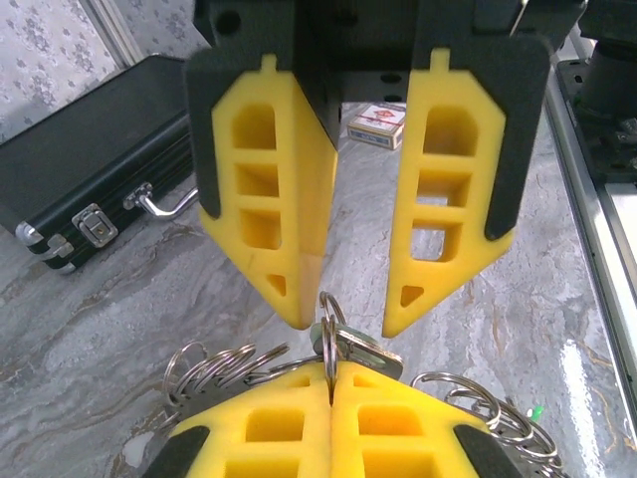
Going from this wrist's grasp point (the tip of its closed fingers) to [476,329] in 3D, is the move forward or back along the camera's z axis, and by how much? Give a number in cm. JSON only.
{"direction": "forward", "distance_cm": 17.0}

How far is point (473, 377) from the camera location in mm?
242

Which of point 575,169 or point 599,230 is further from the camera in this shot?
point 575,169

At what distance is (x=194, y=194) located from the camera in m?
0.41

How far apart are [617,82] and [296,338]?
0.35 metres

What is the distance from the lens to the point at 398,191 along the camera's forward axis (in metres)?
0.08

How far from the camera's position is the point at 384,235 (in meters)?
0.33

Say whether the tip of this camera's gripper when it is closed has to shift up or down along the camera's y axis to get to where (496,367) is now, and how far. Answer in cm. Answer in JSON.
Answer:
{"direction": "down", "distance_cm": 4.5}

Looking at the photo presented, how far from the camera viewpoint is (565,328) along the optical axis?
251 mm

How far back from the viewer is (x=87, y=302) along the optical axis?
349 mm

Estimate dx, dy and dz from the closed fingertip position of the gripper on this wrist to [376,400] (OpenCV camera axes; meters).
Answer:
(0.009, -0.005, -0.021)

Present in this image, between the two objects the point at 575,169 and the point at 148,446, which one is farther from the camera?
the point at 575,169

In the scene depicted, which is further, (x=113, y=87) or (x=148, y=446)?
(x=113, y=87)

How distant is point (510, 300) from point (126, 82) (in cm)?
51.2

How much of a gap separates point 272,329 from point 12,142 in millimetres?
395

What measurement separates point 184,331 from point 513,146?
290 mm

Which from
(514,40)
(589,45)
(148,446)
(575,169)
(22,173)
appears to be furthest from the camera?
(589,45)

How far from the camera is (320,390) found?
76mm

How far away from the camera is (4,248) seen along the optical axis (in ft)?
1.40

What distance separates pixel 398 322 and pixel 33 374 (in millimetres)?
341

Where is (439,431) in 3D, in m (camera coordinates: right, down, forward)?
(0.019, 0.031, 0.062)

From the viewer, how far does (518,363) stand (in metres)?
0.24

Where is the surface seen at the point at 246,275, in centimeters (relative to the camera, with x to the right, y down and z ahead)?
(-1.9, 0.9, 9.8)

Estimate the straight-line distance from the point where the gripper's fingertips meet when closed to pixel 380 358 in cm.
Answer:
2.1

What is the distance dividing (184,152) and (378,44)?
1.188 ft

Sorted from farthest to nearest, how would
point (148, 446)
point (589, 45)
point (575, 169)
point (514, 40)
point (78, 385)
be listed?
point (589, 45), point (575, 169), point (78, 385), point (148, 446), point (514, 40)

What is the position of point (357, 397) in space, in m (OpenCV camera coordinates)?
(0.006, 0.030, 0.073)
